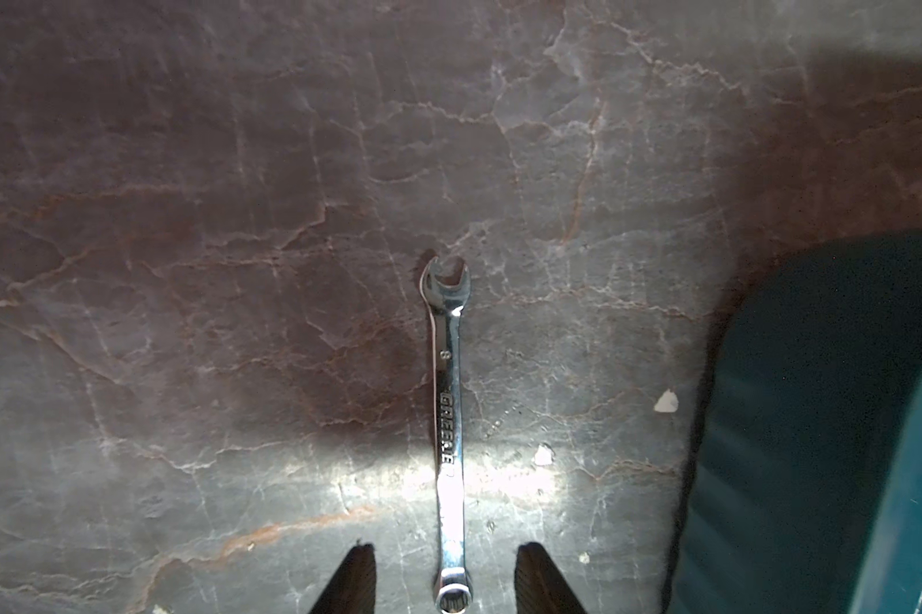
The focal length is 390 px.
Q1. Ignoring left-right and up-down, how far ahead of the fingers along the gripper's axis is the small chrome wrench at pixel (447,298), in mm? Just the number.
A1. 56

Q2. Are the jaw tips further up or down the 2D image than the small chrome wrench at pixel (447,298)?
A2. down

